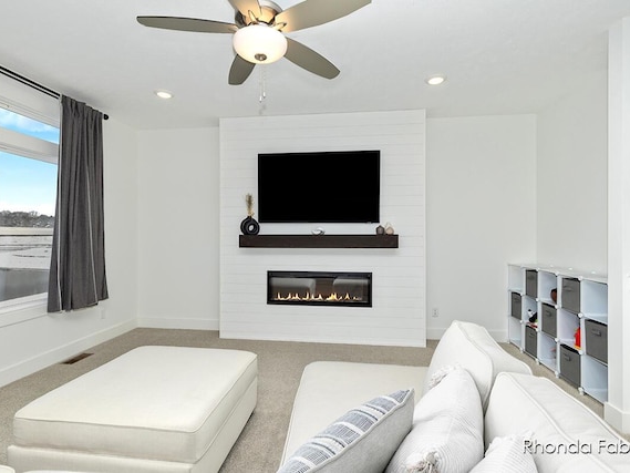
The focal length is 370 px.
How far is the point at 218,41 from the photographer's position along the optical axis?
8.52ft

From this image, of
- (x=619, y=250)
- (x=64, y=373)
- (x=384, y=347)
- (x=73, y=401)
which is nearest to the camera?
(x=73, y=401)

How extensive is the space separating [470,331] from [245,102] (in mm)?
3138

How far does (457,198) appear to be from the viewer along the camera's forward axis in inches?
174

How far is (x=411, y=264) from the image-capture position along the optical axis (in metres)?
4.18

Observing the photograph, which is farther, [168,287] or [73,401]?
[168,287]

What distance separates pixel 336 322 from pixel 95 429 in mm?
2990

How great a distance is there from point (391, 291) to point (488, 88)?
2259 millimetres

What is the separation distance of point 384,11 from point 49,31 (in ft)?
7.20

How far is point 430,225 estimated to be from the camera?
4.47 metres

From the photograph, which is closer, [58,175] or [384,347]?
[58,175]

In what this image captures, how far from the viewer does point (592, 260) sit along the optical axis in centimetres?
334

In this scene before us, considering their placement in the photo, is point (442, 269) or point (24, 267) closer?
point (24, 267)

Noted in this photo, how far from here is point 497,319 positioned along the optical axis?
4371 mm

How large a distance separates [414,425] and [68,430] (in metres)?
1.45

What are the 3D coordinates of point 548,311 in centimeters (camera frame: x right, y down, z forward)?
(212, 69, 343)

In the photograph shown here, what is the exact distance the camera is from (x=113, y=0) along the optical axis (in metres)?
2.13

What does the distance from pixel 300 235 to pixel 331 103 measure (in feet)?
4.74

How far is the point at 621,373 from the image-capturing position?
236 centimetres

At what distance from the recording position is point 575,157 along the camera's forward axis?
11.8 feet

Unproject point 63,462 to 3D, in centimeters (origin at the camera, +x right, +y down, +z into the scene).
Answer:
(-108, 97, 158)

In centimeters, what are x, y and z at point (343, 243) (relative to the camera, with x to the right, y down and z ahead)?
(31, 7, 410)

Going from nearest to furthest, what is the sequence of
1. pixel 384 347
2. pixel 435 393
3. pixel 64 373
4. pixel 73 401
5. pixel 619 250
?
1. pixel 435 393
2. pixel 73 401
3. pixel 619 250
4. pixel 64 373
5. pixel 384 347
